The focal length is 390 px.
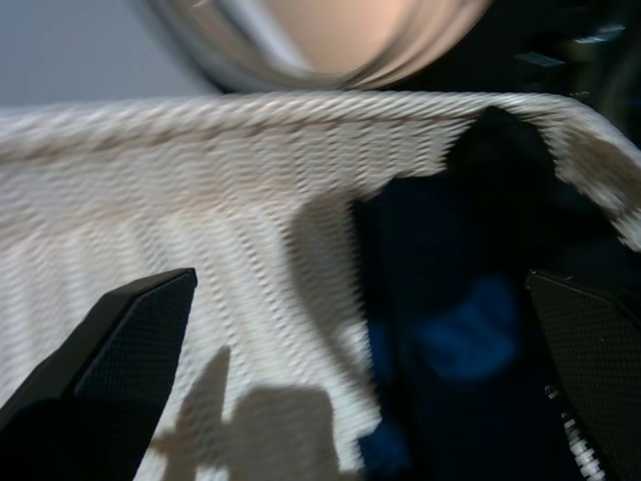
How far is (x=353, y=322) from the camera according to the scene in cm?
21.9

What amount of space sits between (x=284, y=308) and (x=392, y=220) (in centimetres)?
8.2

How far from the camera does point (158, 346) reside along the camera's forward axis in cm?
8.9

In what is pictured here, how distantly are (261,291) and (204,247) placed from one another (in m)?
0.039

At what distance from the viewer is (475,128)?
9.18 inches

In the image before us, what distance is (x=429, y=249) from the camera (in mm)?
231

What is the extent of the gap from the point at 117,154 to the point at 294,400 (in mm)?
136

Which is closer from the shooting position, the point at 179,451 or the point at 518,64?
the point at 179,451

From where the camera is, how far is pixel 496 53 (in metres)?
0.294

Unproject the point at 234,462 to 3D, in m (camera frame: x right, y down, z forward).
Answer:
(-0.037, 0.095, 0.170)

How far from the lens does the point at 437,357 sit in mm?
201

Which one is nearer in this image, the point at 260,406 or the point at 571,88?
the point at 260,406

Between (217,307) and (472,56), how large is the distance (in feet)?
0.873

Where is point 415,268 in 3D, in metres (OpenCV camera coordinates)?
(0.054, 0.014, 0.224)

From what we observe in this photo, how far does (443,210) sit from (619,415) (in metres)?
0.179

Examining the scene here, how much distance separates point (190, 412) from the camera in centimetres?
17.6

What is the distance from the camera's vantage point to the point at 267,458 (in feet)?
0.569

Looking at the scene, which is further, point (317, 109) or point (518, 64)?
point (518, 64)

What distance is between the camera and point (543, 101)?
0.226m

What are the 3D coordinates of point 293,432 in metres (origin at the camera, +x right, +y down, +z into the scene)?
(-0.012, 0.088, 0.183)

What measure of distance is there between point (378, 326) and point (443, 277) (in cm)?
4.7
